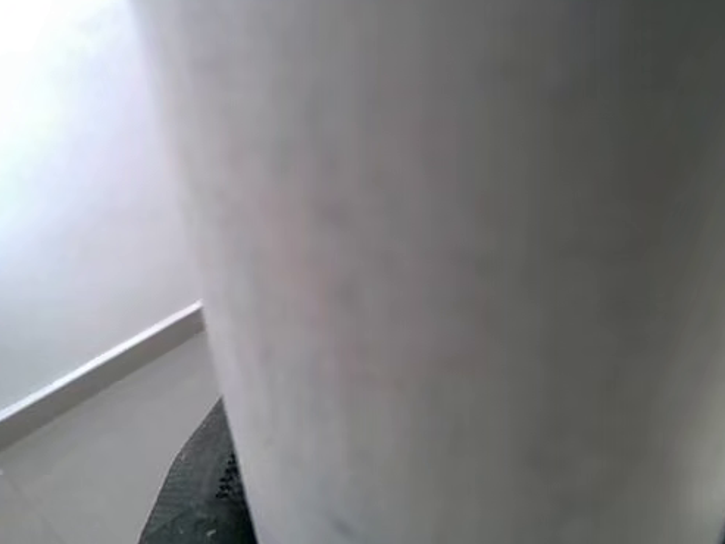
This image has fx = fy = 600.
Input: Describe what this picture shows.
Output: A blurry, pale grey, column-like surface fills most of the view, with a dark textured object partly hidden behind it and a white wall and a light tiled floor to the left.
Input: Tell me how far into the scene pixel (327, 80) sits, measured from the camera. (in cm) Format: JSON
Output: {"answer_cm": 4.4}
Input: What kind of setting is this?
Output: Indoors, beside a wall
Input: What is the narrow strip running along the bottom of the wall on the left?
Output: It is a skirting board, also called a baseboard.
Input: I want to know how far the point seen at (483, 263) is from the camera. (in cm) Format: JSON
Output: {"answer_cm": 4.6}
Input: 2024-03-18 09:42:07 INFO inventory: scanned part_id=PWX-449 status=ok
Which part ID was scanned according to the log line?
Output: The scanned part ID was PWX-449.
